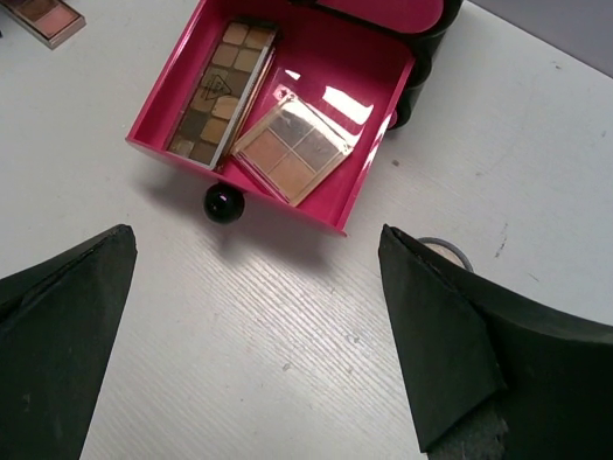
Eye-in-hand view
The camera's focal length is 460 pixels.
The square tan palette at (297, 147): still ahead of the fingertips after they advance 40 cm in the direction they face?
no
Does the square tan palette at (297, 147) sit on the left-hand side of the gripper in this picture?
no
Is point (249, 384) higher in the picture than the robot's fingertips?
no
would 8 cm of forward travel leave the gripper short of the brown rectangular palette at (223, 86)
yes
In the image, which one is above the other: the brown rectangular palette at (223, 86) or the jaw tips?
the brown rectangular palette at (223, 86)
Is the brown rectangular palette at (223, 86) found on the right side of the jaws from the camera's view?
no
